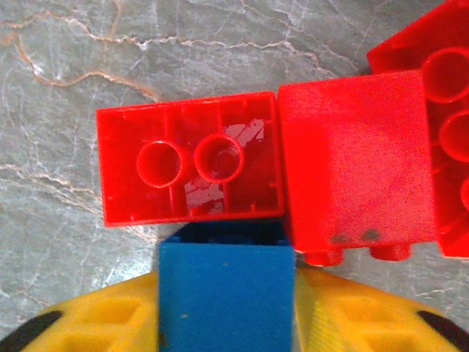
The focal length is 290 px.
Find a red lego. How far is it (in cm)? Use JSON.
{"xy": [199, 159], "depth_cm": 7.5}
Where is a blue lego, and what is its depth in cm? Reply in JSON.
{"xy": [227, 271], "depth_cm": 6.5}
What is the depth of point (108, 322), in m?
0.070
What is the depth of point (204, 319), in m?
0.066
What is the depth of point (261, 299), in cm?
6.5
